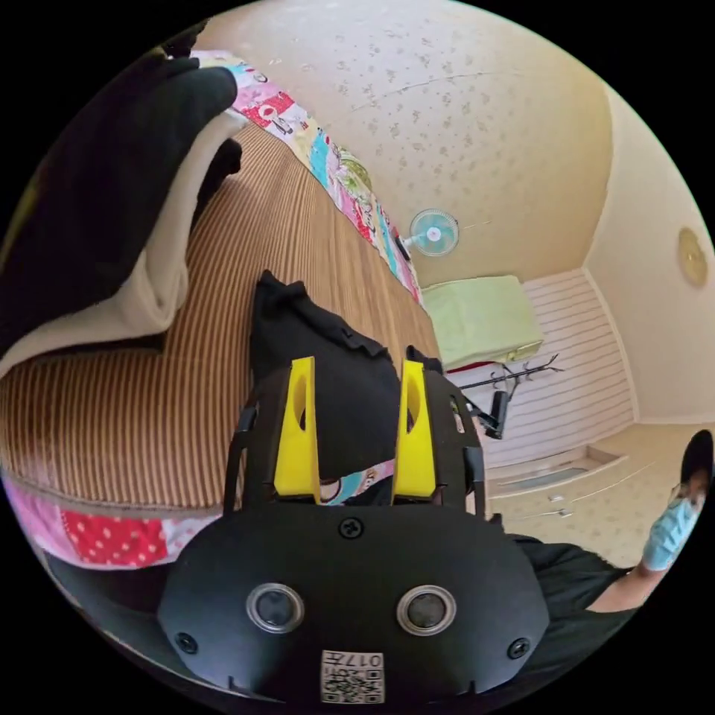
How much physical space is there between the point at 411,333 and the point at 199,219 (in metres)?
0.982

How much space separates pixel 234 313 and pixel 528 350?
2876mm

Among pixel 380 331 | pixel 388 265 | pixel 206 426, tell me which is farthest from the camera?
pixel 388 265

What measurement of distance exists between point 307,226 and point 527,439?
122.26 inches

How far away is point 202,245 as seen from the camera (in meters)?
0.227

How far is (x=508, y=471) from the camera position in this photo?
2.136m

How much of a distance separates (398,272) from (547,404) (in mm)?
2513

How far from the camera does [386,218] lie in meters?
1.444

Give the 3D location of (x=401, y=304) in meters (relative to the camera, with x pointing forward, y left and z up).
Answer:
(1.051, -0.213, 0.313)

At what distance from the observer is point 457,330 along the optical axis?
7.471 feet

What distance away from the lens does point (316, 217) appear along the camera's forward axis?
533 millimetres

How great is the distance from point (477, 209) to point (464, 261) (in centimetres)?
68.5

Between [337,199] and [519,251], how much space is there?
2.224 m

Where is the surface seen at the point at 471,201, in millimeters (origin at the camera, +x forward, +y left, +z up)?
(1299, -935, 1379)

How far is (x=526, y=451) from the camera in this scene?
6.856 ft

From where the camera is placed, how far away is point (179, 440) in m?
0.164

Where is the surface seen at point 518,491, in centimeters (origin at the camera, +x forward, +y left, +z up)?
(140.9, -146.7, -117.0)

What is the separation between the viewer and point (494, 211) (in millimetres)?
1355

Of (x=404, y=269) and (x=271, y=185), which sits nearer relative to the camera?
(x=271, y=185)

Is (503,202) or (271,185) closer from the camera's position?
(271,185)

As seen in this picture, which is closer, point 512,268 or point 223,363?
point 223,363

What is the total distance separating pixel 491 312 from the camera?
7.027 feet

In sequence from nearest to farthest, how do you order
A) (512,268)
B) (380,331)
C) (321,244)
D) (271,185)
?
1. (271,185)
2. (321,244)
3. (380,331)
4. (512,268)
